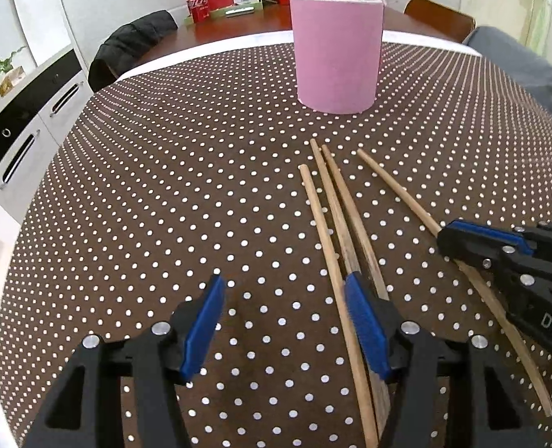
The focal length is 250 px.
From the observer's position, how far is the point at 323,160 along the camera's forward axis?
0.177 meters

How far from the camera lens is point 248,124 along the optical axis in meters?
0.211

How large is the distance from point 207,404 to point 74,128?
1.381 feet

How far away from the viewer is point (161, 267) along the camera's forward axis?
145 millimetres

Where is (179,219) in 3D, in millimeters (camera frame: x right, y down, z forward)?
(-66, -3, 163)

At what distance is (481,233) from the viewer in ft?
0.328

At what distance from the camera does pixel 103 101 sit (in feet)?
1.031

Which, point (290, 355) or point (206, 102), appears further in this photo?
point (206, 102)

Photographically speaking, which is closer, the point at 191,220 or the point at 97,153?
the point at 191,220

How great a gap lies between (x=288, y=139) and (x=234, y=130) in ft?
0.166

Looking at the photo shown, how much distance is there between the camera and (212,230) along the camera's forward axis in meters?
0.156

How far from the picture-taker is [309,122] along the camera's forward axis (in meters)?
0.204

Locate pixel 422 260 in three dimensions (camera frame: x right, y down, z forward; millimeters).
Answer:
(85, 22, 129)

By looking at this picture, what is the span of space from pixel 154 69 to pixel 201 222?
15.09 inches

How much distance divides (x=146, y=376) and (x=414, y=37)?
0.612m

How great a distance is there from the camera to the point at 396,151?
0.580ft

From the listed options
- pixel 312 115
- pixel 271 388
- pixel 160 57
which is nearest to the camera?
pixel 271 388

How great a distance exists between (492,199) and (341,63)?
6.44 inches

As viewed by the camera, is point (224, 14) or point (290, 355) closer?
point (290, 355)

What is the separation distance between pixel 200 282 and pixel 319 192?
0.308 feet

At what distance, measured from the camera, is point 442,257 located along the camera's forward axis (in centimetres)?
12.7

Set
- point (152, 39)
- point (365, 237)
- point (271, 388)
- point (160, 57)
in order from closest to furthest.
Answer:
point (271, 388)
point (365, 237)
point (160, 57)
point (152, 39)

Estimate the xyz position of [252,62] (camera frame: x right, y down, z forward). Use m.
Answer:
(-0.035, -0.225, 0.300)
